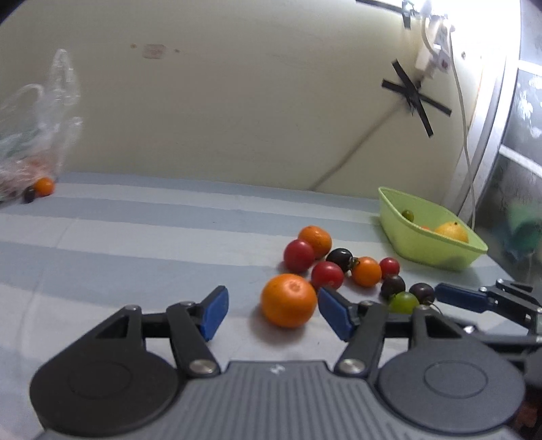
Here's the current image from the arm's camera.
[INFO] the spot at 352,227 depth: 36.2 cm
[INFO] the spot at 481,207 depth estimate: 52.4 cm
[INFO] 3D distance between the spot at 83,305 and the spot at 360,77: 51.8 cm
